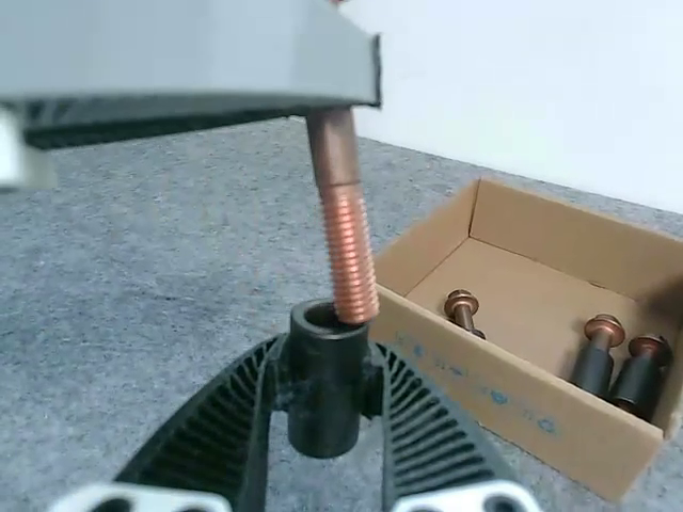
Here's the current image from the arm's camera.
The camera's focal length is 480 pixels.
In camera coordinates, the spot at pixel 582,168 has a depth of 431 mm.
From the spot at pixel 168,266 to the spot at pixel 649,379 it is 309 mm.
Along the camera's viewing axis, the spot at pixel 168,266 is 352 mm out.
The distance of the spot at pixel 545,464 from the spot at pixel 535,299 is about 116 mm.
The Euclidean distance from the spot at pixel 582,168 to the spot at pixel 597,274 measures 151 mm.
In this photo, of the spot at pixel 597,274 and the spot at pixel 649,379, the more distant one is the spot at pixel 597,274.
Along the camera's viewing axis, the spot at pixel 545,464 is 224 mm out.
The camera's distance to the spot at pixel 535,299 comes out to 312 mm.
